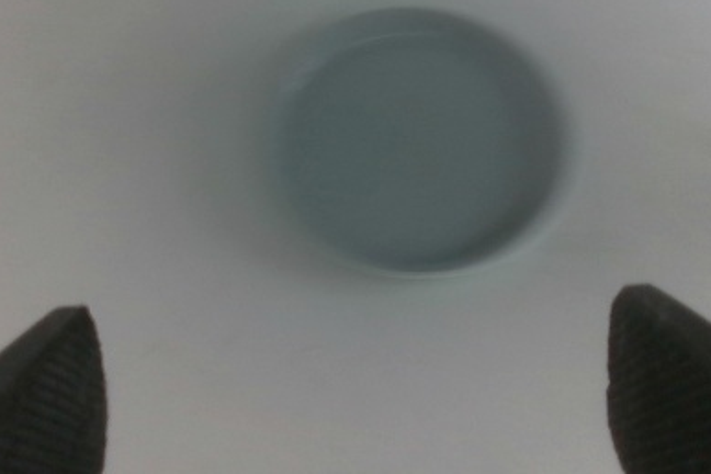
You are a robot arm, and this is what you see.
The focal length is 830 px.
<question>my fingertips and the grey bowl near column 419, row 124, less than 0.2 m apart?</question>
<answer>No.</answer>
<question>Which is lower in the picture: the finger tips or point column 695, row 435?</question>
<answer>Point column 695, row 435.</answer>
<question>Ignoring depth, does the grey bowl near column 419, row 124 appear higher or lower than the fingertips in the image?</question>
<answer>Higher.</answer>
